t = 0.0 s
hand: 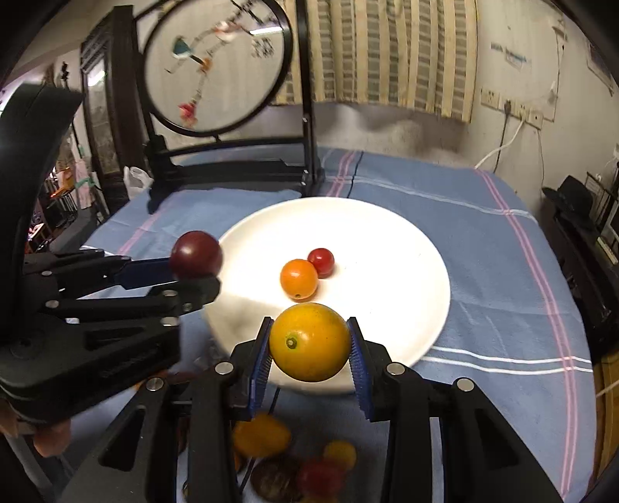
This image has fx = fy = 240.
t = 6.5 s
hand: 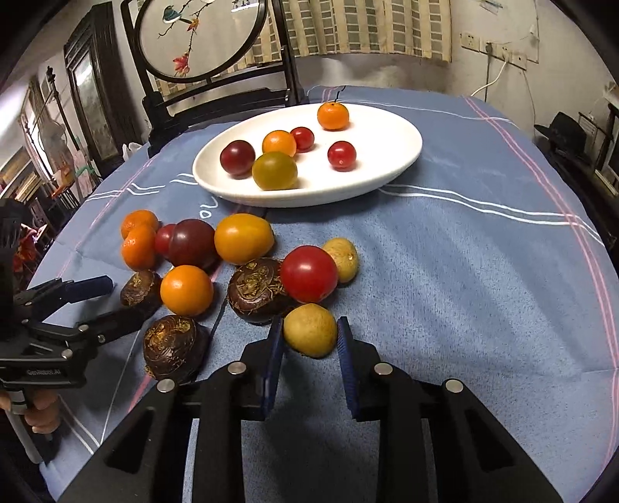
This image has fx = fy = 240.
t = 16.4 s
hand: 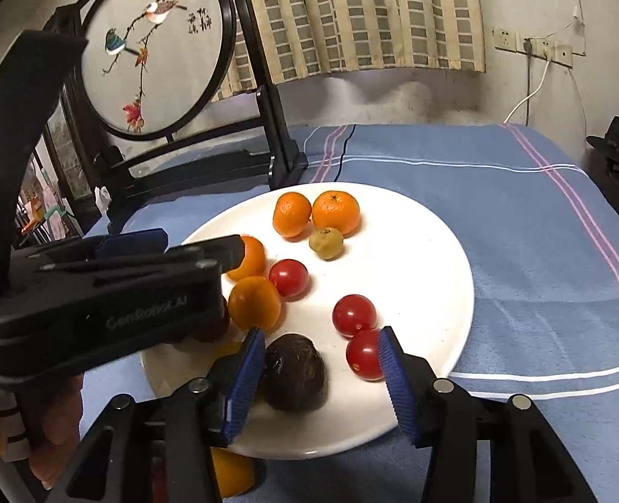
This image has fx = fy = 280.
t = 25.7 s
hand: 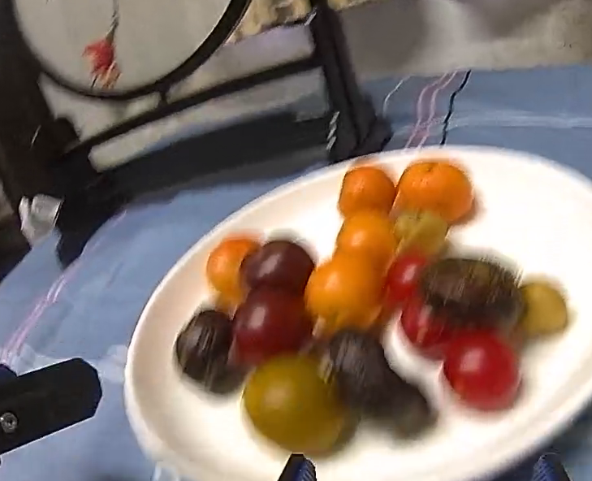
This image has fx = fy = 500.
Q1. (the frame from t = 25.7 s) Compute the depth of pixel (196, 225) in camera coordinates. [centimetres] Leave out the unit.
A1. 44.9

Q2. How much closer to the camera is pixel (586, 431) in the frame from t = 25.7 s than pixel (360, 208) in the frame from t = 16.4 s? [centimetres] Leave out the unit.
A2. 11.6

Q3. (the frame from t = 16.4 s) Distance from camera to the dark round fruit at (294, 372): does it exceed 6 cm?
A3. Yes.

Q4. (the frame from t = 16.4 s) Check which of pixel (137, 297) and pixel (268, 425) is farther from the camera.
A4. pixel (268, 425)

